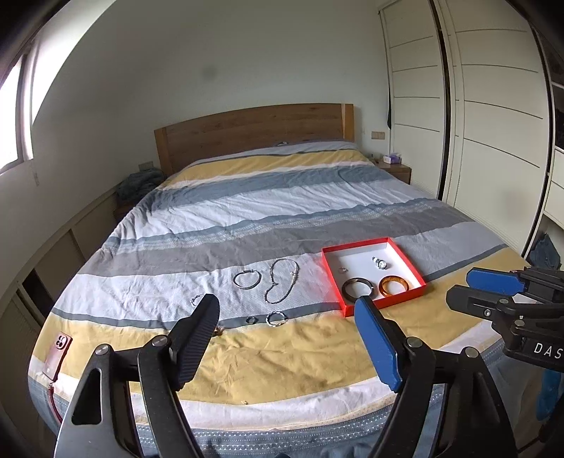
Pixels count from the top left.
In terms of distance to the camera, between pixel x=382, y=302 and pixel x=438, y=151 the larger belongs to pixel x=438, y=151.
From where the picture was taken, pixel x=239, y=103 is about 1.64 m away.
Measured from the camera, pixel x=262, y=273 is 0.56 m away.
